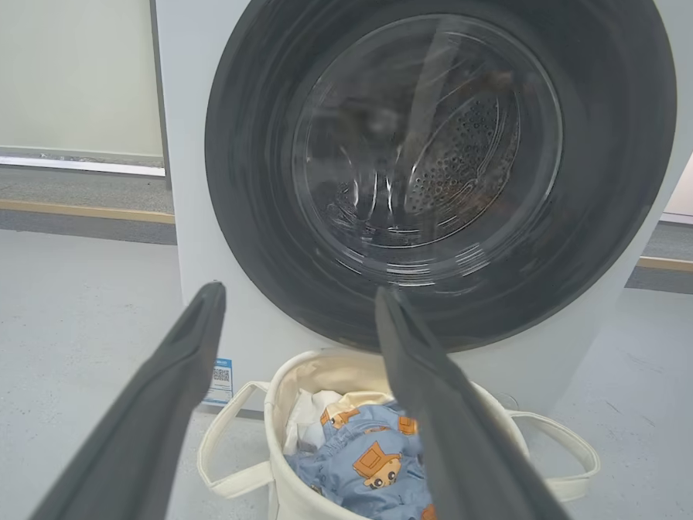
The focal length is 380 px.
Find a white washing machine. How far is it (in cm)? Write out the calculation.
Pixel: (434, 133)
Edge pixels: (174, 197), (668, 197)
Span in pixels = 668 - 174 = 494 px
Actual span: about 60.2 cm
Depth = focal length * actual span / span in pixels = 380 * 60.2 / 494 = 46.3 cm
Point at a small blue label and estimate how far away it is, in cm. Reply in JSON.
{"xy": [224, 379], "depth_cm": 63.8}
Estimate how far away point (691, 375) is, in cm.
86.0
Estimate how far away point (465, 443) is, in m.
0.063
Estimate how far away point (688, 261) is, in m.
1.162
